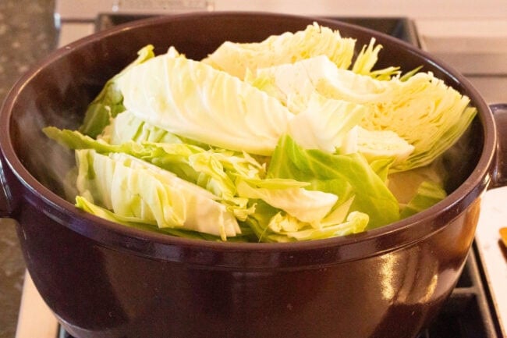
How long is the sliced cabbage seen at (387,104) from one end to the other? (in cm) No need to be exact. Digits only.
14

So how far away from us is the sliced cabbage seen at (387,104) in this picture? (in cm) No need to be exact. Digits only.
63

How far back from the lens is the cabbage wedge seen at (203,104)? (in cm) No need to be exact. Digits only.
58

